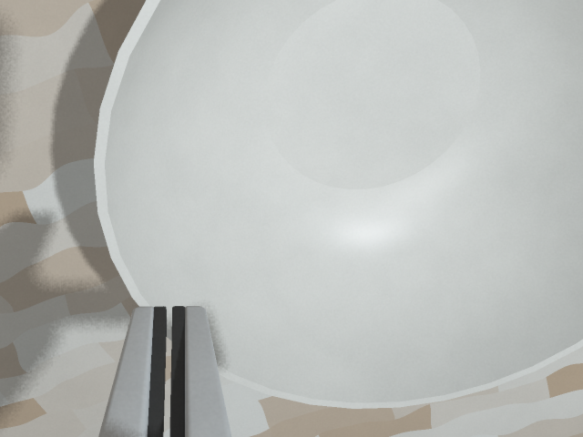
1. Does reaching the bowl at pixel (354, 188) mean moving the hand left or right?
The bowl? right.
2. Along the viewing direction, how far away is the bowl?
The camera is 27.4 centimeters from the bowl.
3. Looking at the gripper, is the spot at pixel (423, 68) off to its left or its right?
Right.
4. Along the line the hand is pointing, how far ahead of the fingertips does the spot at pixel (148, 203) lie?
Approx. 9.8 centimeters.
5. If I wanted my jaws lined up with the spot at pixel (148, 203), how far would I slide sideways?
1.0 centimeters to the left, roughly.
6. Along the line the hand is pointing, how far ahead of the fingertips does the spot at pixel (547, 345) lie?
8.1 centimeters forward.
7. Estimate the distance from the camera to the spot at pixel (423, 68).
24.8 centimeters.
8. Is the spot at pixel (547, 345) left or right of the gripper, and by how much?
That's 12.9 centimeters to the right.
